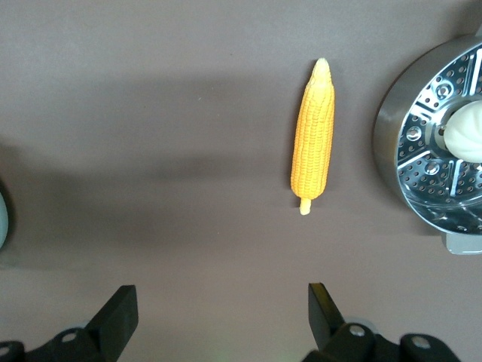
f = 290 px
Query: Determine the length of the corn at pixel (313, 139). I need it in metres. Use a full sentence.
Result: The overall length of the corn at pixel (313, 139) works out to 0.208 metres.
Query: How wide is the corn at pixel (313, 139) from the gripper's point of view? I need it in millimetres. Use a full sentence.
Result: The estimated width of the corn at pixel (313, 139) is 47 millimetres.
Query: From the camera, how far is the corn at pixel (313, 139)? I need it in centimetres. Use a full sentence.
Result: In camera coordinates, the corn at pixel (313, 139) has a depth of 37.0 centimetres.
